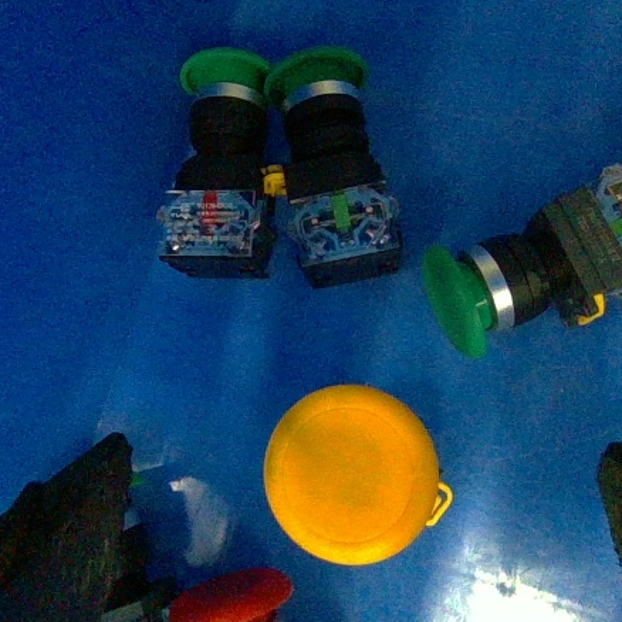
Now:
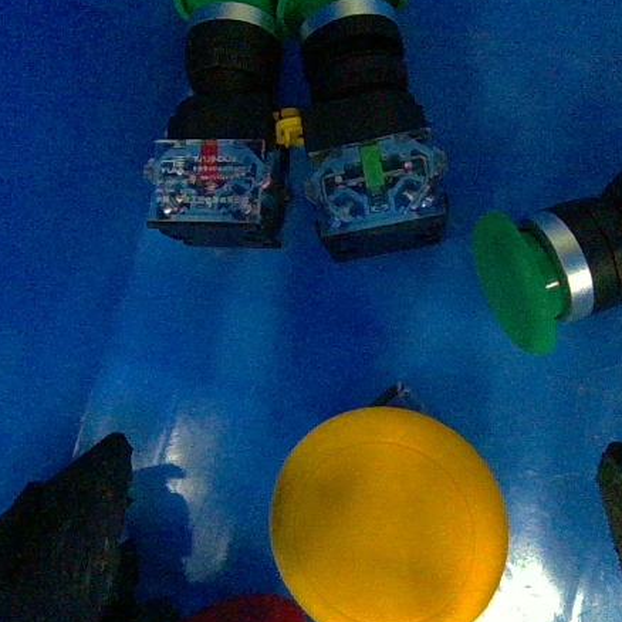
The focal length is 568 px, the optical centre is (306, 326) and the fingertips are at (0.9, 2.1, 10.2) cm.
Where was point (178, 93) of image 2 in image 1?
[182, 151]
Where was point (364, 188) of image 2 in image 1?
[335, 228]
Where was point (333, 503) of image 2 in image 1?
[310, 453]
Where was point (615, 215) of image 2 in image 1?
[527, 247]
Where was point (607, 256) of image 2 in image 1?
[522, 279]
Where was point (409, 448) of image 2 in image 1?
[365, 414]
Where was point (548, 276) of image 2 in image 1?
[479, 295]
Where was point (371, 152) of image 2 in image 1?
[340, 200]
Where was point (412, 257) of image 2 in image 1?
[375, 284]
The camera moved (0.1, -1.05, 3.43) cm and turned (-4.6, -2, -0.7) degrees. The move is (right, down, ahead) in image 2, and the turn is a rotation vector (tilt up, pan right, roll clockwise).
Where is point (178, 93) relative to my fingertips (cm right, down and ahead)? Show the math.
Same point in image 1: (182, 151)
Lens distortion: small
Without the rotation = (182, 151) rotated by (4.6, 2, 0.7) degrees = (202, 100)
Disparity in x = 202 - 178 = 24 px
Pixels from centre = 202 - 306 = -104 px
Depth = (focal length * move right - pixels from centre * move ahead) / disparity = (568 * 0.1 - (-104) * 3.43) / 24 = (56.8 - (-356.72)) / 24 = 413.52 / 24 = 17.2 cm
Right of the camera = (x - centre x) * depth / focal length = (178 - 306) * 17.2 / 568 = -3.9 cm
Down from the camera = (y - centre y) * depth / focal length = (93 - 326) * 17.2 / 568 = -7.1 cm
From the fingertips = (right, down, depth) - fingertips = (-3.9, -7.1, 17.2) - (0.9, 2.1, 10.2) = (-4.8, -9.2, 7.0) cm
Between the fingers? no
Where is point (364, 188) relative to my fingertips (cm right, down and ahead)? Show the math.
Same point in image 1: (335, 228)
Lens distortion: small
Without the rotation = (335, 228) rotated by (4.6, 2, 0.7) degrees = (357, 180)
Disparity in y = 180 - 188 = -8 px, too small to triangulate
Estimated depth ≈ 14.4 cm
Right of the camera = (x - centre x) * depth / focal length = (364 - 306) * 14.4 / 568 = 1.5 cm
Down from the camera = (y - centre y) * depth / focal length = (188 - 326) * 14.4 / 568 = -3.5 cm
From the fingertips = (right, down, depth) - fingertips = (1.5, -3.5, 14.4) - (0.9, 2.1, 10.2) = (0.6, -5.6, 4.2) cm
Between the fingers? no
